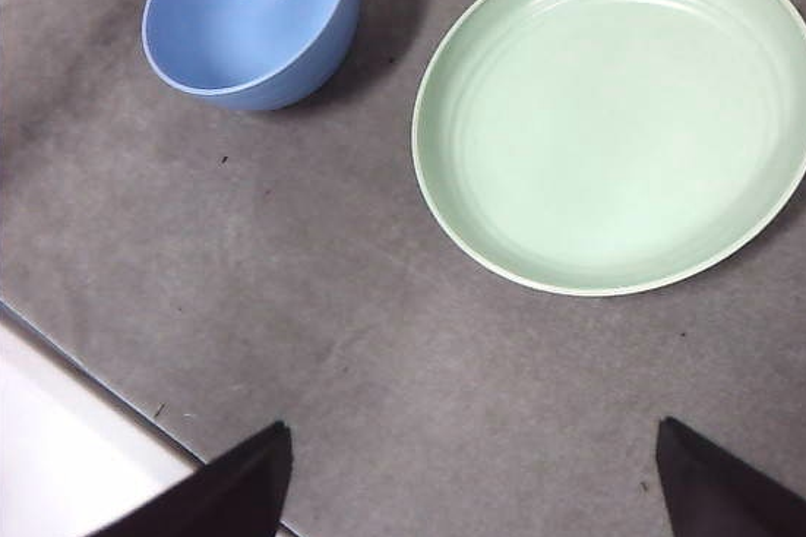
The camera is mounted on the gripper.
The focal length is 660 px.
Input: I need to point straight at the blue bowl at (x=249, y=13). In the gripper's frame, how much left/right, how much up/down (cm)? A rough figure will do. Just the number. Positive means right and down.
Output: [-15, -8]
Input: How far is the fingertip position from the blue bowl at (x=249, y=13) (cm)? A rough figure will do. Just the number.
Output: 41
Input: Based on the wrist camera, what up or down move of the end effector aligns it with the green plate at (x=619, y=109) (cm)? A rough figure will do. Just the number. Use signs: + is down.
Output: -3
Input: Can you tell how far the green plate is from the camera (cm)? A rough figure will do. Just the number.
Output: 36
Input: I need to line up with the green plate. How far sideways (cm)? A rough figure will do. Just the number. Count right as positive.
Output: 8
